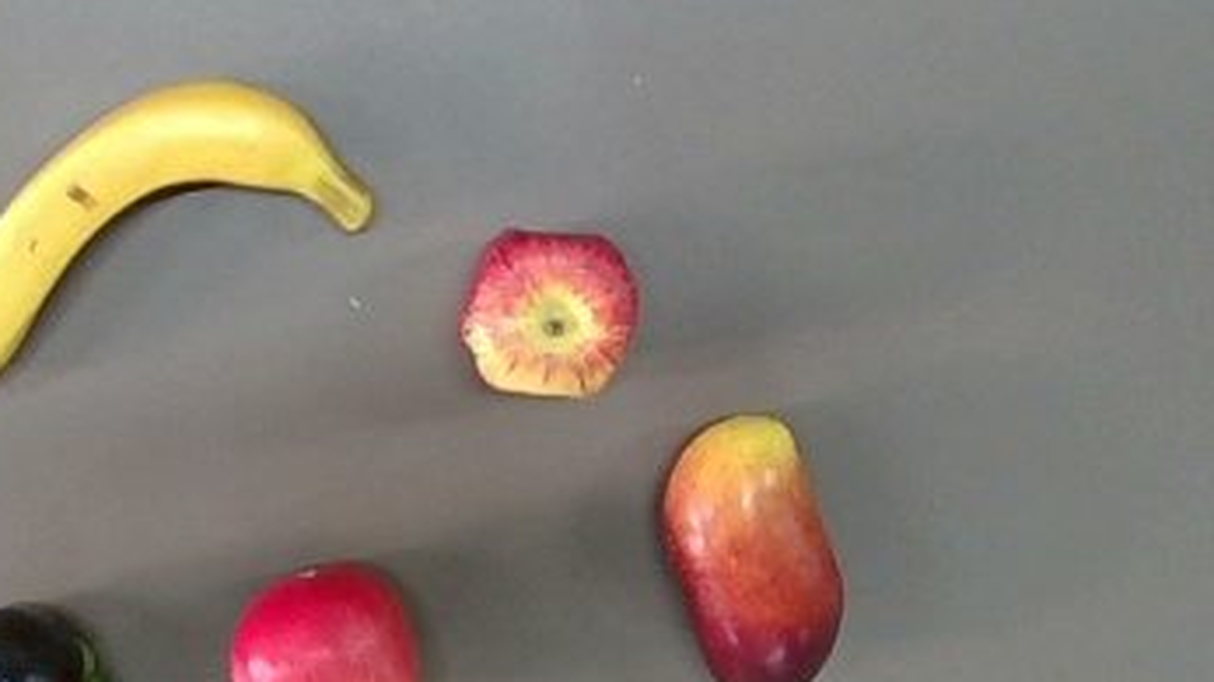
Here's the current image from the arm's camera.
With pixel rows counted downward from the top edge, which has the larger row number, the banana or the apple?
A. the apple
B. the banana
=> A
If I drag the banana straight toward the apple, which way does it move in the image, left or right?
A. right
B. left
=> A
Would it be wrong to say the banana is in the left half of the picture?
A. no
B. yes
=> A
